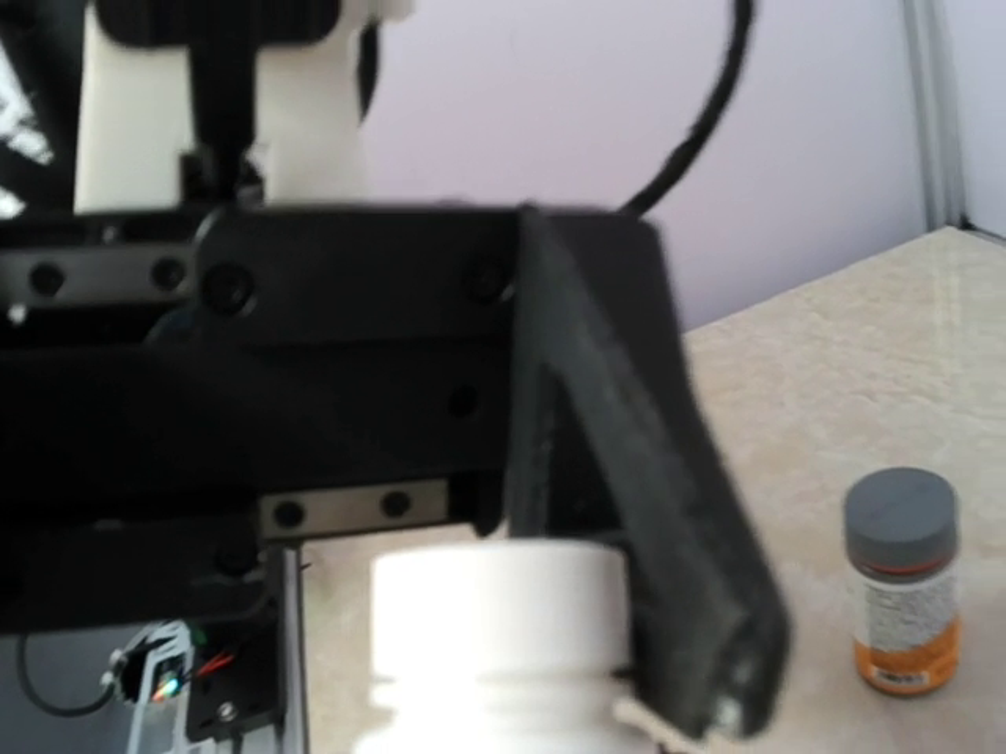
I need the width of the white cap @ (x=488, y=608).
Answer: 1.2 centimeters
